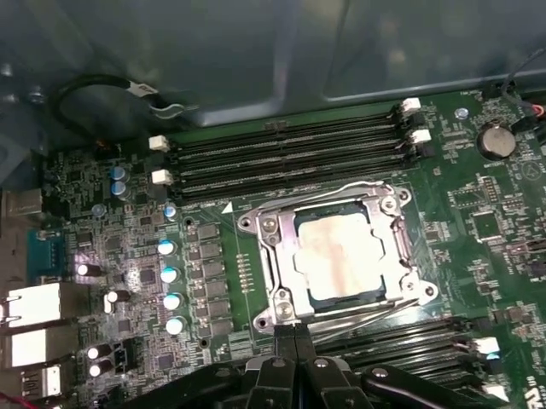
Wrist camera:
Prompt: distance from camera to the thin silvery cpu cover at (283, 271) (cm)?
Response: Its depth is about 18 cm.

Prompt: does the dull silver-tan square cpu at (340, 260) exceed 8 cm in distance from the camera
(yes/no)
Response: yes

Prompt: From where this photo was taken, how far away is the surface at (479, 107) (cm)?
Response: It's 22 cm away.

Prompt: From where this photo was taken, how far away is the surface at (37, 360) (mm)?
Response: That's 148 mm.

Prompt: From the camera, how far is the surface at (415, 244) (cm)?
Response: The surface at (415, 244) sits about 19 cm away.

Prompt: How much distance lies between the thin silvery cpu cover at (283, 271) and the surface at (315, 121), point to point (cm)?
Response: My estimate is 9 cm.

